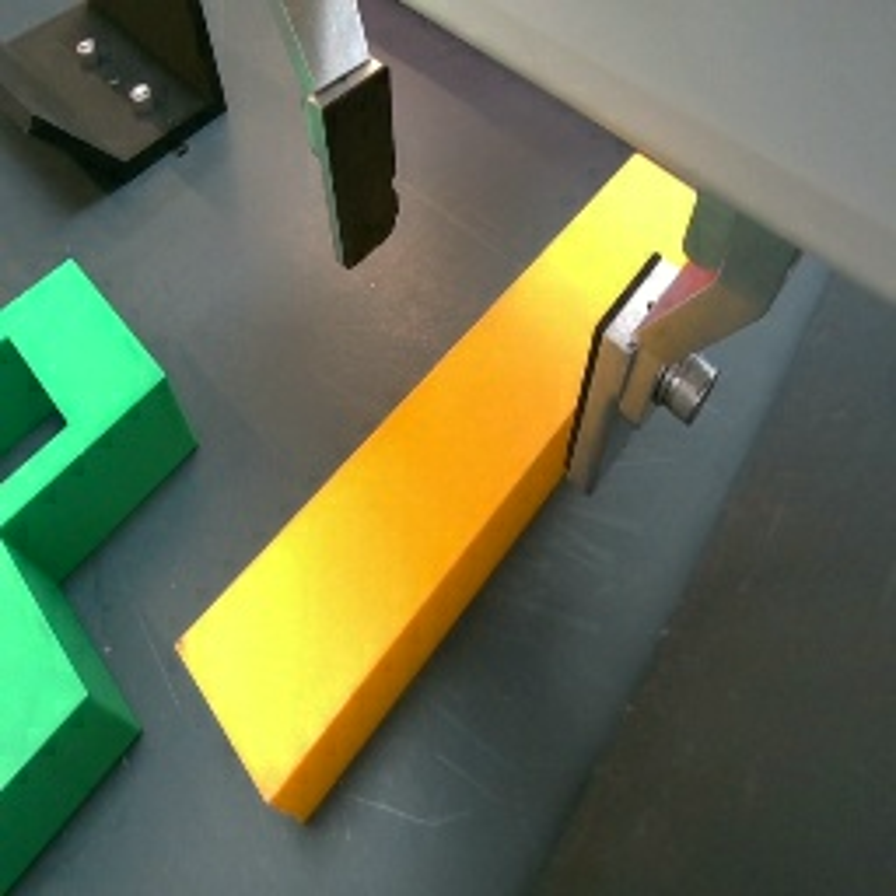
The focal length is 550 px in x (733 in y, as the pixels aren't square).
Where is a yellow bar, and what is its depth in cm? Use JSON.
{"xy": [299, 659], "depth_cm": 12.7}
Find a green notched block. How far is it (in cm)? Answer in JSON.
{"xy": [68, 722], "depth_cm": 12.9}
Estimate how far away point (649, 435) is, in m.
0.197
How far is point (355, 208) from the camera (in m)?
0.150
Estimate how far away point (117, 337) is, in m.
0.177
